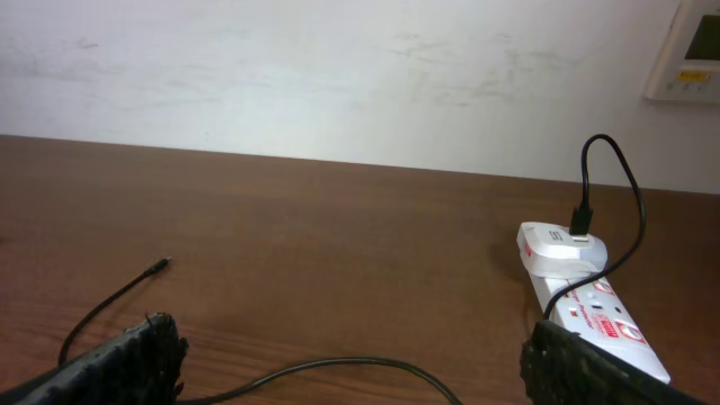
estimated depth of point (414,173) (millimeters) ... 605
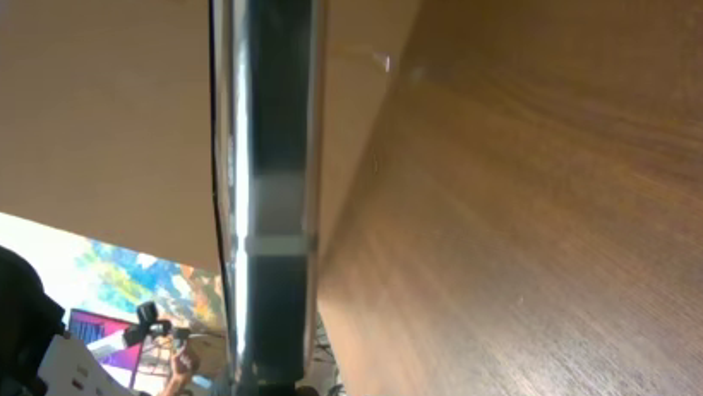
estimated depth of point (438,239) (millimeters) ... 574
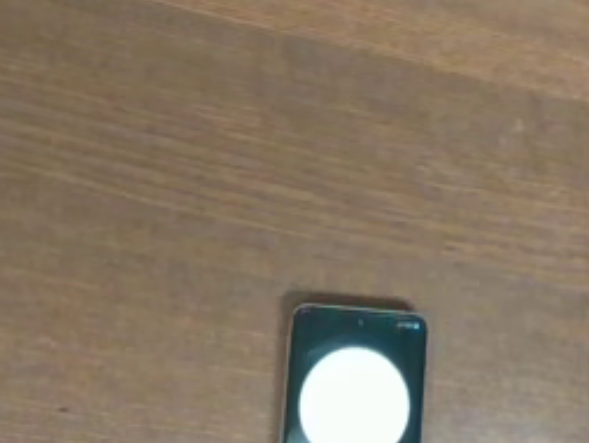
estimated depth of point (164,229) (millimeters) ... 381
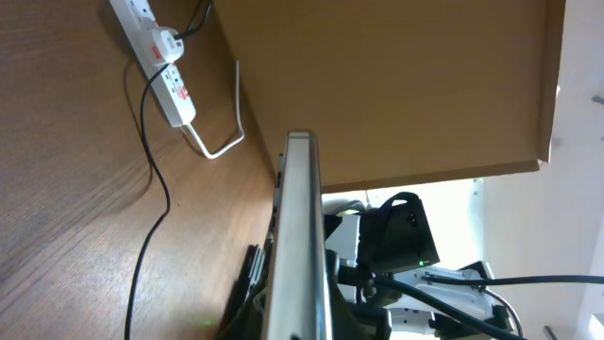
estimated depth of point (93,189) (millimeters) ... 350
